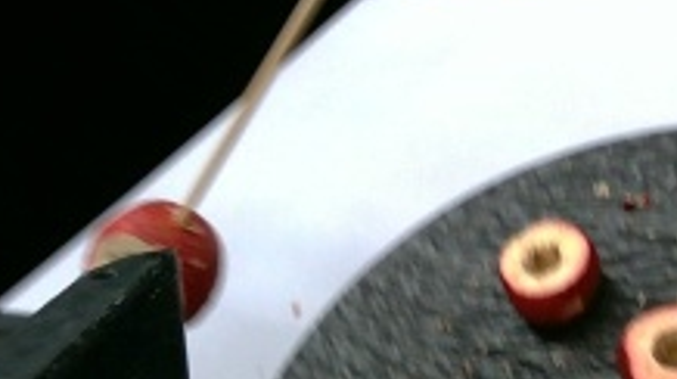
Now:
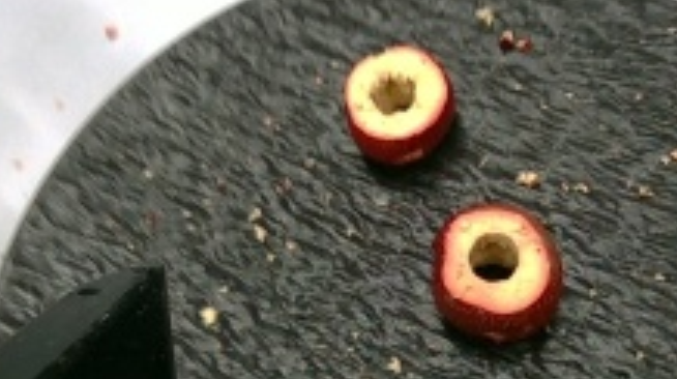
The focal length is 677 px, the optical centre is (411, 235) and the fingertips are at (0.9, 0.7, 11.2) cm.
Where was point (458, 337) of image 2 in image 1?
out of view
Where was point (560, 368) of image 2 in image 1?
out of view
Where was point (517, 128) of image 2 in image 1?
[663, 264]
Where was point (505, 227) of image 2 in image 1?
out of view
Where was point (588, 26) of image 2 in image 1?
out of view
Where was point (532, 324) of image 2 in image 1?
out of view
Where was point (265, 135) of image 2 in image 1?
[438, 334]
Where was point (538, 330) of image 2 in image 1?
out of view
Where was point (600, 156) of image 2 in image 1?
out of view
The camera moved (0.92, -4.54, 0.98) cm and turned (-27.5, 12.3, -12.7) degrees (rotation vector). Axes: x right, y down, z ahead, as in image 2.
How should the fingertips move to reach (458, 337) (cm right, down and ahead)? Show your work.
Same point in image 1: out of view, so can't triangulate
Depth by eye ≈ 16.1 cm
Right of the camera = (x - centre x) × depth / focal length = (458 - 411) × 16.1 / 677 = 1.1 cm
Down from the camera = (y - centre y) × depth / focal length = (337 - 235) × 16.1 / 677 = 2.4 cm
From the fingertips = (right, down, depth) - fingertips = (1.1, 2.4, 16.1) - (0.9, 0.7, 11.2) = (0.2, 1.7, 4.9) cm
Would closing now pinch that exact spot? no
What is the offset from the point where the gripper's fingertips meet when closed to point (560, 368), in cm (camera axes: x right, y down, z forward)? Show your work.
Same point in image 1: out of view, so can't triangulate
Depth by eye ≈ 15.3 cm
Right of the camera = (x - centre x) × depth / focal length = (560 - 411) × 15.3 / 677 = 3.4 cm
Down from the camera = (y - centre y) × depth / focal length = (368 - 235) × 15.3 / 677 = 3.0 cm
From the fingertips = (right, down, depth) - fingertips = (3.4, 3.0, 15.3) - (0.9, 0.7, 11.2) = (2.5, 2.3, 4.1) cm
Would closing now pinch that exact spot? no
